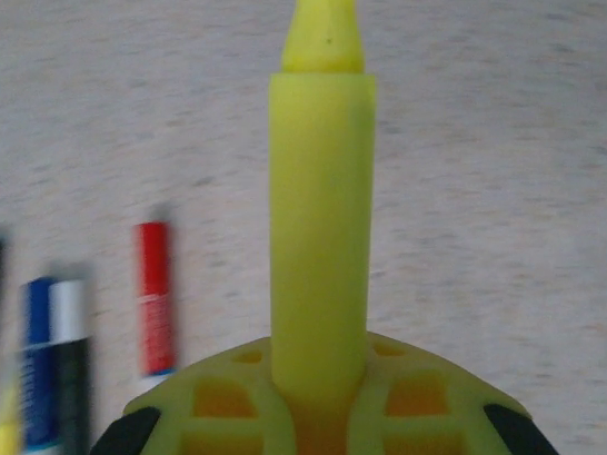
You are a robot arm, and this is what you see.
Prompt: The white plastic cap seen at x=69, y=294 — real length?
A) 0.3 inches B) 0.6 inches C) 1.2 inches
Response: C)

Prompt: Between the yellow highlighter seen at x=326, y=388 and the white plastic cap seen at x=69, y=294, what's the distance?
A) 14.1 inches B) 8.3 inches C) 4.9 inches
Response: B)

